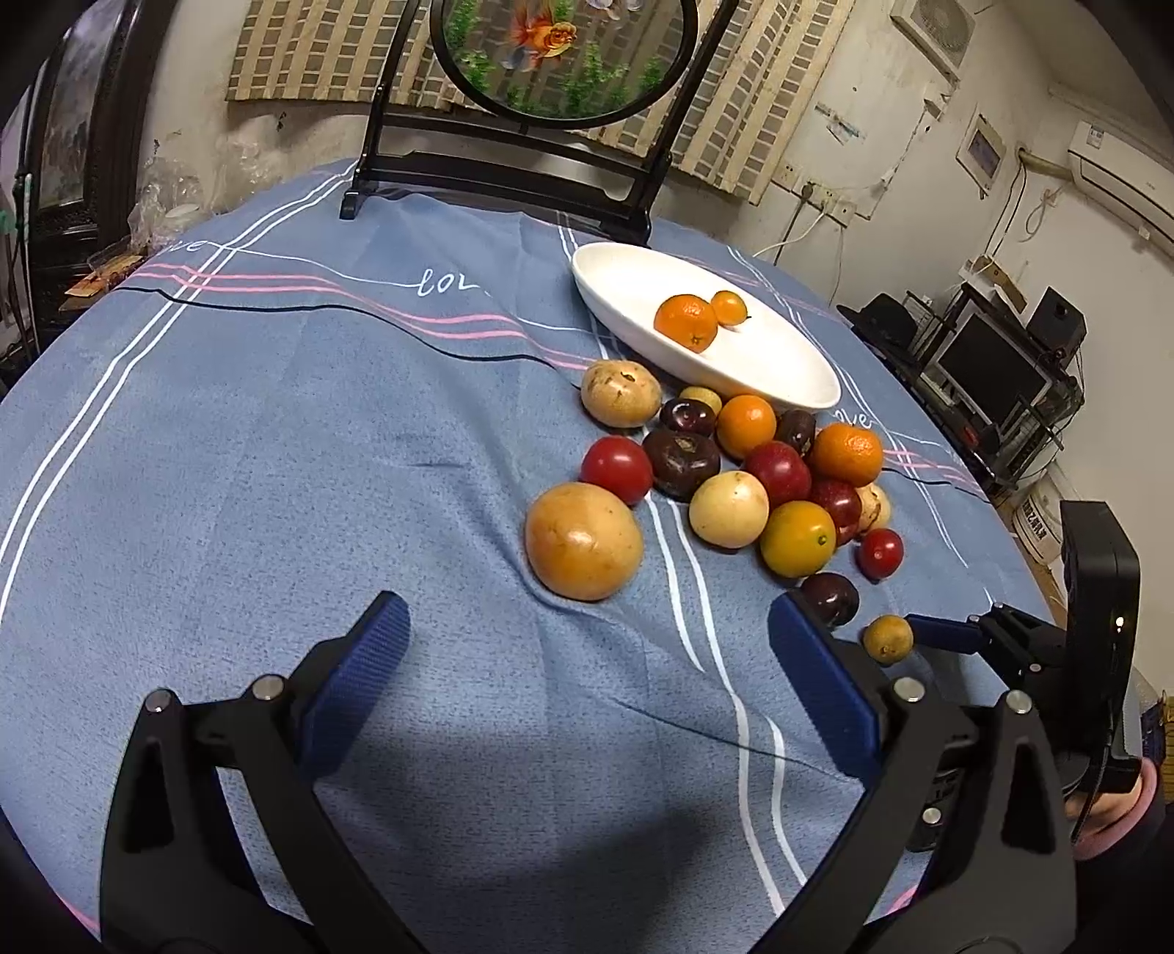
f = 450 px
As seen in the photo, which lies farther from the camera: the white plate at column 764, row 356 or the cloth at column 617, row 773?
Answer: The white plate
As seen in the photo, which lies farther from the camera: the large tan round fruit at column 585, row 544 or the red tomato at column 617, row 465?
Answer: The red tomato
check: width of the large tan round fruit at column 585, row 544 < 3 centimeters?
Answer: No
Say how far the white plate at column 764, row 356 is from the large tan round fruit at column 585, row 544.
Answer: About 337 millimeters
